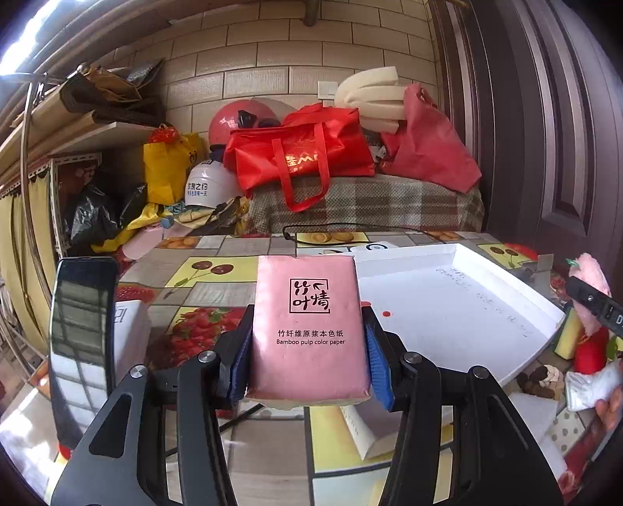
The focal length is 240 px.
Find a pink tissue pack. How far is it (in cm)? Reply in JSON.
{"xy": [308, 327], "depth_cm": 9.4}
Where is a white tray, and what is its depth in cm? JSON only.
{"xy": [460, 311], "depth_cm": 25.6}
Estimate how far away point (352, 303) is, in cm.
10.1
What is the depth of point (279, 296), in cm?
10.2
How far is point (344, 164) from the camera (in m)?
0.602
